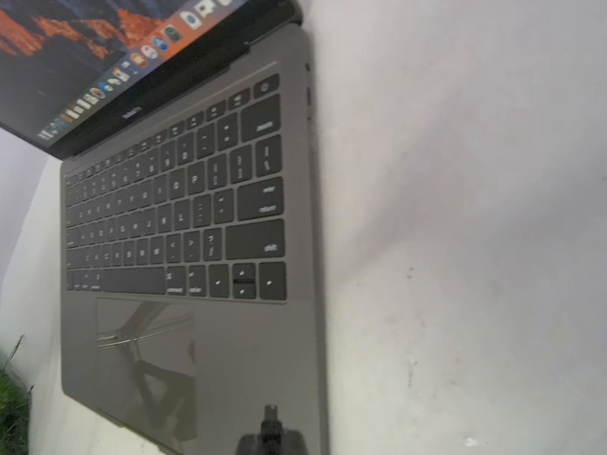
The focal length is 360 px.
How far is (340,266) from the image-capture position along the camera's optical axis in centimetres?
16.1

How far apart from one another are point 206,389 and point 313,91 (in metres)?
0.158

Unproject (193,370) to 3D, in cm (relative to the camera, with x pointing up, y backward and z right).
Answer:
(-7.9, -20.5, -6.6)

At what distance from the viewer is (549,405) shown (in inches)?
4.50

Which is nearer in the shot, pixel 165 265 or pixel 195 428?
pixel 195 428

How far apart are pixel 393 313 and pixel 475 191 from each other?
5.0cm

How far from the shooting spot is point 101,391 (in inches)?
10.71

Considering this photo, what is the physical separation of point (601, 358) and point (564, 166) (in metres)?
0.052

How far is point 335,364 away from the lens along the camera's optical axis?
159 millimetres

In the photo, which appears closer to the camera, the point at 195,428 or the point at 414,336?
the point at 414,336

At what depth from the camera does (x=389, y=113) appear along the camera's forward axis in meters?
0.151

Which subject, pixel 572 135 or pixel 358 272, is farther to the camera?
pixel 358 272

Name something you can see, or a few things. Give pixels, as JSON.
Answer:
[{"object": "wireless mouse receiver", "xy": [271, 418]}]

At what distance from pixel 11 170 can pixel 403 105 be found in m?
0.485

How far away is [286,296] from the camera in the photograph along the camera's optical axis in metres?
0.167

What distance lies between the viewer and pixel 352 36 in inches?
6.46

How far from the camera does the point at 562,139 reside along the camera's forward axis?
117 millimetres

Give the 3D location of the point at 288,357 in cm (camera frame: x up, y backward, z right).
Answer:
(-5.6, -16.5, -0.8)
